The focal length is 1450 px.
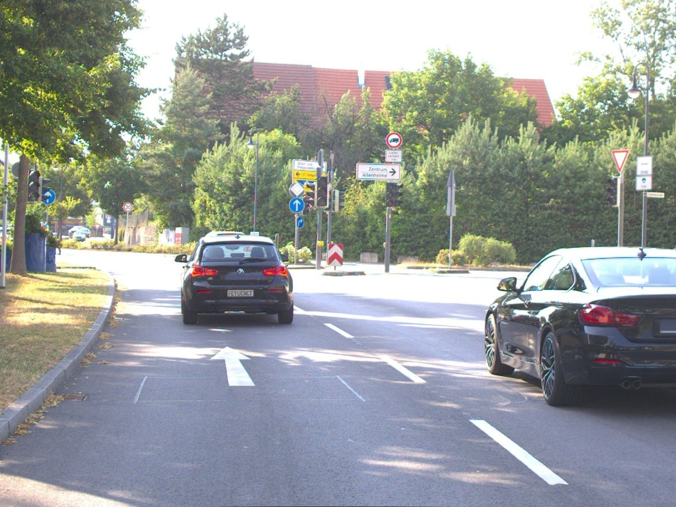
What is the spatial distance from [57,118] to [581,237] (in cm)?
5133

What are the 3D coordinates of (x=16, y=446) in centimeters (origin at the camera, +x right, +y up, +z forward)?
(-225, -134, 1011)

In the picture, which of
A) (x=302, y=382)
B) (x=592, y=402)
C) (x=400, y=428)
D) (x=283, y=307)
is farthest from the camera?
(x=283, y=307)

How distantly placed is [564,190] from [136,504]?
203 ft

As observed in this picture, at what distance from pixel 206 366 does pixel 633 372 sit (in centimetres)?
603

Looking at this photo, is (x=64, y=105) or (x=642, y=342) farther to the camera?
(x=64, y=105)

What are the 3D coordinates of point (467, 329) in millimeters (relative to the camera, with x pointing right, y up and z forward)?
(2021, -1178, 22647)

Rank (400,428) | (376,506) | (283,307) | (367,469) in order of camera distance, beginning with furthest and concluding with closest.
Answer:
1. (283,307)
2. (400,428)
3. (367,469)
4. (376,506)

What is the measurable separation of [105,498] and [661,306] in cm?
521

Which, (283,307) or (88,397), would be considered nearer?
(88,397)

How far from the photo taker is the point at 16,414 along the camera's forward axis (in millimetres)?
11032

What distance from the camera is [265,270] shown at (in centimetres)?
2259

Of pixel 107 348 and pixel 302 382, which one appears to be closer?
pixel 302 382

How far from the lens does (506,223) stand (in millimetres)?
71204

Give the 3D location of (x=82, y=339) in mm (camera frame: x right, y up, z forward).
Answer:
(-3225, -1072, 18228)

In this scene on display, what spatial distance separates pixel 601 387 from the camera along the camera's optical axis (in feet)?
38.2

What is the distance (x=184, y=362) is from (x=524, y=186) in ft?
180

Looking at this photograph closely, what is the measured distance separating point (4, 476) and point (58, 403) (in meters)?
3.64

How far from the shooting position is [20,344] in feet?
56.7

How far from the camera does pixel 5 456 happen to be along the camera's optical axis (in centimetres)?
963

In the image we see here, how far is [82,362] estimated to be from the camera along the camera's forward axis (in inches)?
606

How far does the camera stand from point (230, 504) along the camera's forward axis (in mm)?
8152

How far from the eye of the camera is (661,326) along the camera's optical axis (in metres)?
11.5
